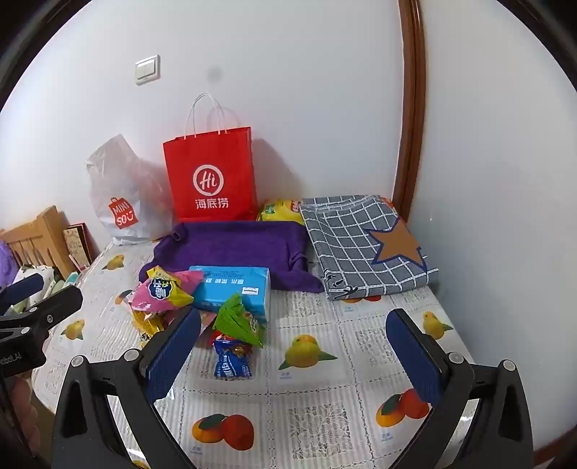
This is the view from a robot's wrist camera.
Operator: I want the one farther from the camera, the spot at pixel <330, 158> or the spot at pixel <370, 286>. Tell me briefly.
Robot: The spot at pixel <330, 158> is the more distant one.
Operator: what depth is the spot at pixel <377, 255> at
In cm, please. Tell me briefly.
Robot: Roughly 48.0cm from the viewpoint.
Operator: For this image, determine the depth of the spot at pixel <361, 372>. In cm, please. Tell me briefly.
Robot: Estimated at 27.6cm.
